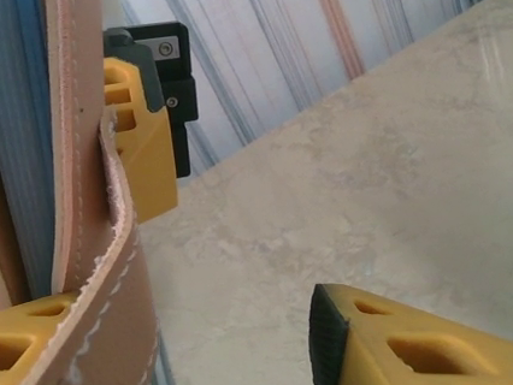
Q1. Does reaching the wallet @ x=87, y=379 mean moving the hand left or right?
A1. left

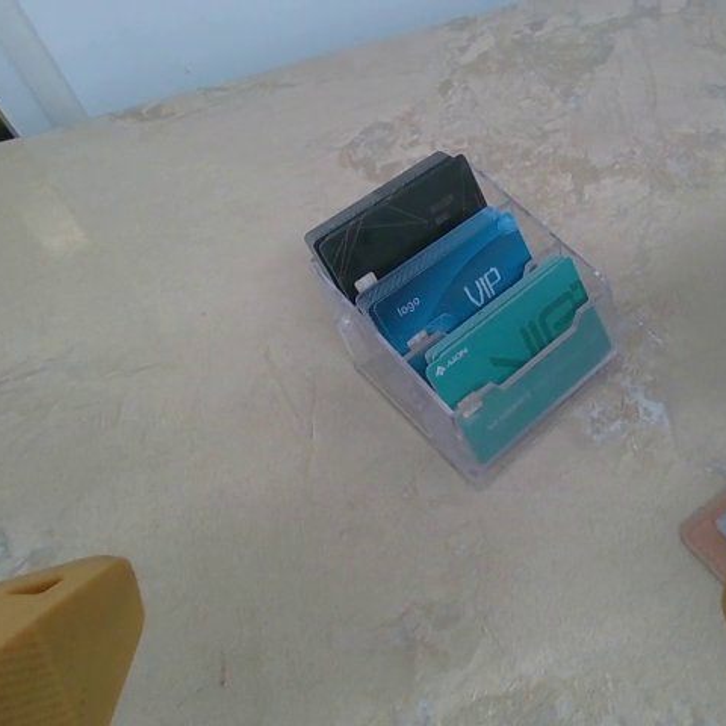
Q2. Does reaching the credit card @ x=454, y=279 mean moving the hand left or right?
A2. right

